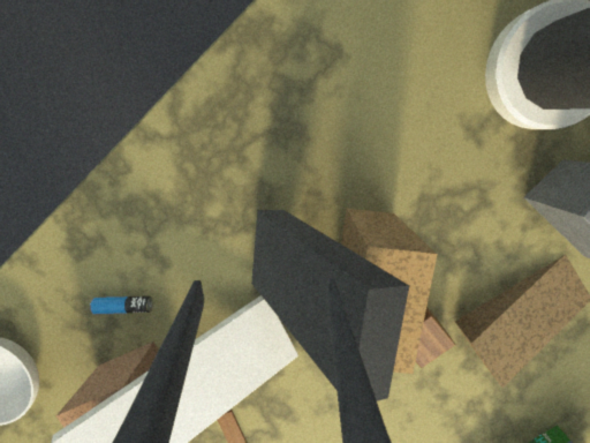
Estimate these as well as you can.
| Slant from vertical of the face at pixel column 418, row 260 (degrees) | 90 degrees |
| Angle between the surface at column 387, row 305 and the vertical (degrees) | 64 degrees |
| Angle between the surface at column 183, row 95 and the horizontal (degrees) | 0 degrees |
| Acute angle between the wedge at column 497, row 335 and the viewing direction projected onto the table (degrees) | 50 degrees |
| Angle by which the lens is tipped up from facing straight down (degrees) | 14 degrees |
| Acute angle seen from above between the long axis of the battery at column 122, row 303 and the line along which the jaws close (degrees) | 2 degrees |
